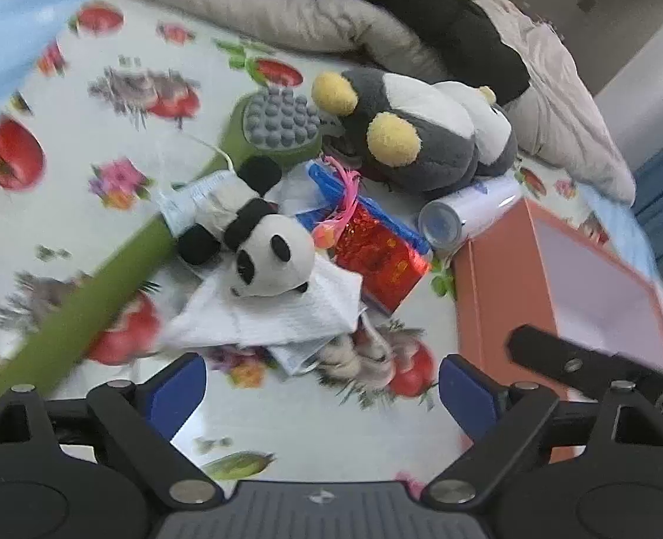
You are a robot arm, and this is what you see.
farther of the surface at <497, 331> and the surface at <312, 271>: The surface at <497, 331>.
distance from camera to the surface at <376, 441>: 0.341 m.
depth of the surface at <274, 172>: 0.340 m.
the surface at <487, 247> observed depth: 0.456 m.
the surface at <604, 153> z distance from camera: 0.874 m.
straight-line distance the surface at <376, 441> to the surface at <497, 331>: 0.155 m.
the surface at <189, 102> depth from viewpoint: 0.438 m.
